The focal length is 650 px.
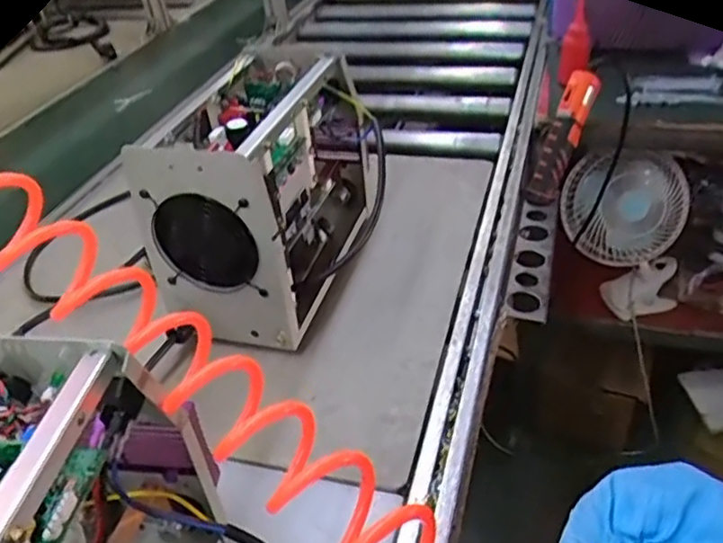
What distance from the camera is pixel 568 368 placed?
136.0cm

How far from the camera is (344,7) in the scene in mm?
2150

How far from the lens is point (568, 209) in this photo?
3.831 feet

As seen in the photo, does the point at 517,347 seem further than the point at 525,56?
No

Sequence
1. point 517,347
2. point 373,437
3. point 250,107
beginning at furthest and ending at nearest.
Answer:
point 517,347
point 250,107
point 373,437

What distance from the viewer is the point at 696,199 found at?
1.32m

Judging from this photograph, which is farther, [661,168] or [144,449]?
[661,168]

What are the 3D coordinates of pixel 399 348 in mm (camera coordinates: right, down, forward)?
(41, 83, 706)

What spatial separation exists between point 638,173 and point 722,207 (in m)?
0.26

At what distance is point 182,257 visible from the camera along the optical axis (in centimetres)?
66.7

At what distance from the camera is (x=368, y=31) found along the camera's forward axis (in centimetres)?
200.8

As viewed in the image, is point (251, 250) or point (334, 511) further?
point (251, 250)

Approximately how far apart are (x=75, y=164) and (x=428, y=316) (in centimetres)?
71.5

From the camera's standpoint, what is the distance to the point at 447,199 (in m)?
0.94

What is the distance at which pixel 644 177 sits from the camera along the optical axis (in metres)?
1.17

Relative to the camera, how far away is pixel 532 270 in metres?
0.83

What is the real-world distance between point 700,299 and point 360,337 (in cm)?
75.7

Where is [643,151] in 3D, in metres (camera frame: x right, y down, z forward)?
(0.462, -0.197, 1.070)

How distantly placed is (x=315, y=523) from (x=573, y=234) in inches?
32.03

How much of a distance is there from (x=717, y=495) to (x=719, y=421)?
1.11 m

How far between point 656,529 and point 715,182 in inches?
48.39

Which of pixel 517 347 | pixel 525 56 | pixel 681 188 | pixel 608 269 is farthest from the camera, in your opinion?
pixel 525 56

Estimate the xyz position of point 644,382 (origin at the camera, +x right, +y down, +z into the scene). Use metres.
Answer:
(0.571, 0.224, 1.319)
